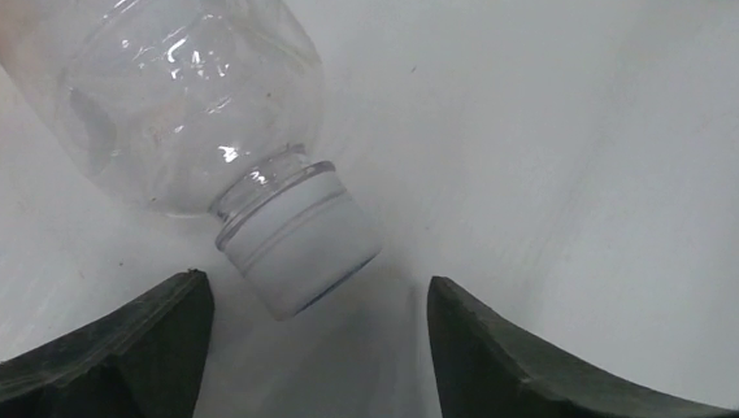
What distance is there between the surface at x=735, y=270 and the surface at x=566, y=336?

It's about 6.9 centimetres.

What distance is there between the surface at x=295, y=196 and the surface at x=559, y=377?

It's about 6.0 centimetres.

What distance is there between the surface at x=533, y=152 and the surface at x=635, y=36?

It's about 6.7 centimetres.

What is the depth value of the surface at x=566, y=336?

Somewhere near 17.3 centimetres.

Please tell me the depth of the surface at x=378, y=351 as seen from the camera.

About 15.8 centimetres from the camera.

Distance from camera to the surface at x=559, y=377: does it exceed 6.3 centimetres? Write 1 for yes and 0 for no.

1

